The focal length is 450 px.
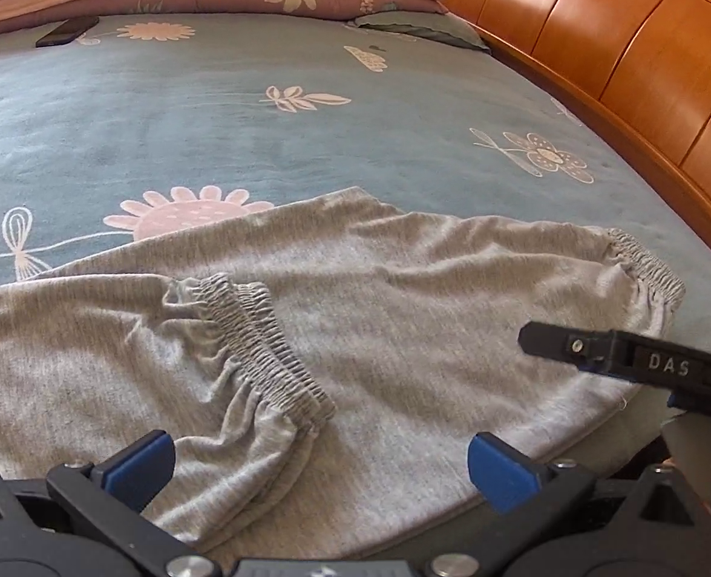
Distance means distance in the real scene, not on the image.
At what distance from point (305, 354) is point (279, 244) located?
3.78 inches

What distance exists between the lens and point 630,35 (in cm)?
77.0

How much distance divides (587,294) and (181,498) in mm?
368

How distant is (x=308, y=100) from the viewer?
56.2 centimetres

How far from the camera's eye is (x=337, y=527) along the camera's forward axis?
0.677ft

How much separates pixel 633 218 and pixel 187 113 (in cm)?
64.7

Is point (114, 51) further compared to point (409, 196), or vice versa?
point (114, 51)

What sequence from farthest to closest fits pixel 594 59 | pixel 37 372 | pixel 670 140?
pixel 594 59, pixel 670 140, pixel 37 372

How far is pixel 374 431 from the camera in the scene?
25.8 centimetres

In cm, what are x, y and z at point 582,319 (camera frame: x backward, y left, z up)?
(-37.3, -20.6, -2.4)

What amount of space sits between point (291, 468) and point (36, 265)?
9.29 inches

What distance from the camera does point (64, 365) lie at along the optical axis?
0.215m

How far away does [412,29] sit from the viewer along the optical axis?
1044mm

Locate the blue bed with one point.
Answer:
[207,121]

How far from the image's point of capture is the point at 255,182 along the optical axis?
406 millimetres

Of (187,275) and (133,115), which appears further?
(133,115)

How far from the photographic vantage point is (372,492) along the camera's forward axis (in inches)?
8.97

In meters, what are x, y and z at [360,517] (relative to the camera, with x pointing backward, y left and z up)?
(-0.213, -0.004, -0.118)
